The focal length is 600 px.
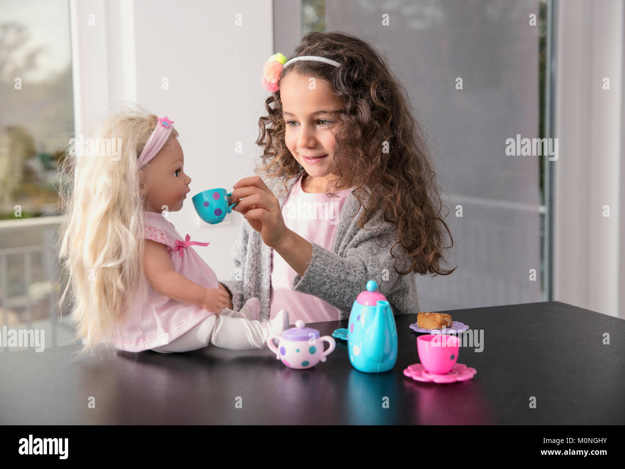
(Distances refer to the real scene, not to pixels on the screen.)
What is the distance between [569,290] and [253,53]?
1.94 m

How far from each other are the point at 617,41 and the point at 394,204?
6.58 ft

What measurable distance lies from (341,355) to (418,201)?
0.53 metres

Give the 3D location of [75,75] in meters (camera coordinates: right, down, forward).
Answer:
(-0.82, -0.55, 2.09)

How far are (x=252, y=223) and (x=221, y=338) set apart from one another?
0.84 ft

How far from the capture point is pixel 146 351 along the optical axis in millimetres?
1092

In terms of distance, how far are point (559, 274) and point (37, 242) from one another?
236 cm

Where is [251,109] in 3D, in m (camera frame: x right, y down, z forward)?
(-0.23, -0.47, 2.24)

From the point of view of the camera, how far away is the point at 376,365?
96 cm

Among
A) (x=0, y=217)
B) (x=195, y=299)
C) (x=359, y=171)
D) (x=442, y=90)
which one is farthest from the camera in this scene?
(x=442, y=90)

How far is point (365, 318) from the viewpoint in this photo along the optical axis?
0.97 m

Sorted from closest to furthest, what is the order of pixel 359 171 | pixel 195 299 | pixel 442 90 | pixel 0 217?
pixel 195 299
pixel 359 171
pixel 0 217
pixel 442 90

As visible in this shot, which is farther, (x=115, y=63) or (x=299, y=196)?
(x=115, y=63)

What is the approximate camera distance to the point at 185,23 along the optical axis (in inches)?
82.6

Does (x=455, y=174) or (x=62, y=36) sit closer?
(x=62, y=36)

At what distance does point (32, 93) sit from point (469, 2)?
6.11 ft

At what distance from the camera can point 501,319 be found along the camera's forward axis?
1.31 meters

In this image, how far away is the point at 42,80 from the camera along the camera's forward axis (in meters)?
2.07

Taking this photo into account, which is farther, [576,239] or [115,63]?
[576,239]

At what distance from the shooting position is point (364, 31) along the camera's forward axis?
2.49m

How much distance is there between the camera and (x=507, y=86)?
2.86 m

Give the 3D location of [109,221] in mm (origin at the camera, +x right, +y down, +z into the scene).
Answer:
(-347, -23, 1032)
